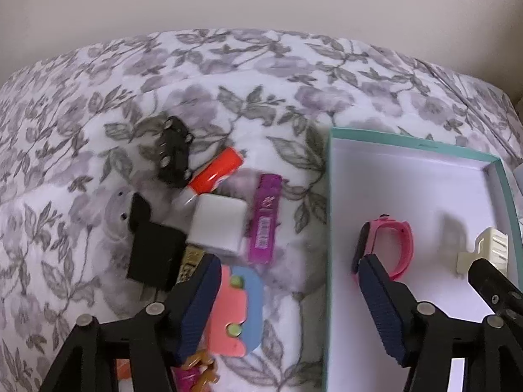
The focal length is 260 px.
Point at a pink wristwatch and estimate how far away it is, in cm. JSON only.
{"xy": [369, 232], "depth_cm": 19.6}
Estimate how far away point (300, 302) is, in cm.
19.2
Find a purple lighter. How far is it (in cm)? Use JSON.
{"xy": [267, 198], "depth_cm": 21.7}
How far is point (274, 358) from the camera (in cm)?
17.1
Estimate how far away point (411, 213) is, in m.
0.227
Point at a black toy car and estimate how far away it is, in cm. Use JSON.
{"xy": [176, 138], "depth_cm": 22.6}
